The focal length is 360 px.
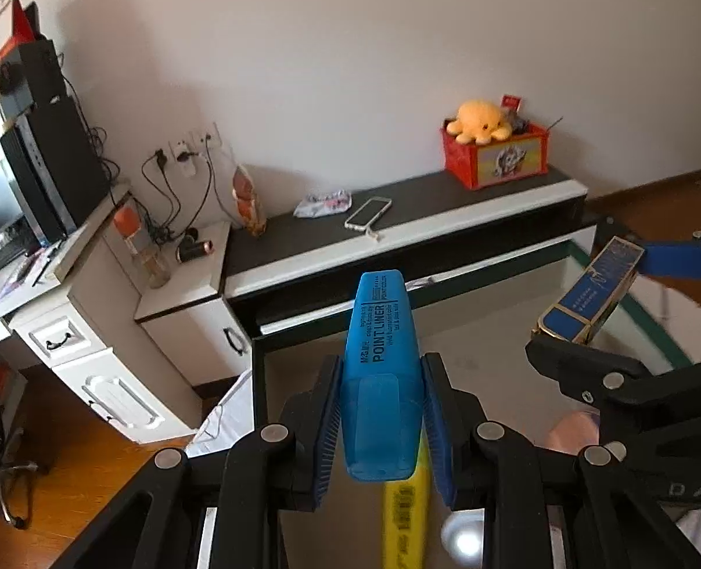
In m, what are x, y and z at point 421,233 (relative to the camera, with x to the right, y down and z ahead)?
(0.193, -0.139, 0.949)

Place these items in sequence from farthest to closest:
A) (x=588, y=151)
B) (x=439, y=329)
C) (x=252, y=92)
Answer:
1. (x=588, y=151)
2. (x=252, y=92)
3. (x=439, y=329)

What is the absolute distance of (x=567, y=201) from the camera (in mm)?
951

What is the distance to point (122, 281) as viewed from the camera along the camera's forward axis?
893mm

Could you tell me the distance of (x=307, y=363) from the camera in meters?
0.277

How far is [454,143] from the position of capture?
1052mm

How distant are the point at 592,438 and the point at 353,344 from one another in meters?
0.143

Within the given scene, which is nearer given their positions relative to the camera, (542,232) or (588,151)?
(542,232)

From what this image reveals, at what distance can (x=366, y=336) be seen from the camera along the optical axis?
11.6 cm

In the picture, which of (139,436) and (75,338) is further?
(139,436)

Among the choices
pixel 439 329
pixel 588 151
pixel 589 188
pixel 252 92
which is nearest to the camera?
pixel 439 329

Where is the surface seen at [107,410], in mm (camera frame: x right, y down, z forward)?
(-783, 403, 898)

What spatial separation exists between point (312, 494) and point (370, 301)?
0.081 meters

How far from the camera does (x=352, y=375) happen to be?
10.2cm

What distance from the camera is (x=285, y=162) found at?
43.67 inches

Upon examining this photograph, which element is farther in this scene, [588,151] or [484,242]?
[588,151]

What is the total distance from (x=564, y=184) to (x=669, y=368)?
40.68 inches

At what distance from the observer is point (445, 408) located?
83 mm

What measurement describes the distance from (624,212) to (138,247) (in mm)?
2093

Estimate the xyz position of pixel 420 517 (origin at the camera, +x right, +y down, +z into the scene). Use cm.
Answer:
(3.8, 13.5, 17.3)

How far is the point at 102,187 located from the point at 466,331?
3.698 ft

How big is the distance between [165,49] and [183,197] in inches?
19.75

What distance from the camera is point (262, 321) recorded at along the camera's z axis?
102.6cm
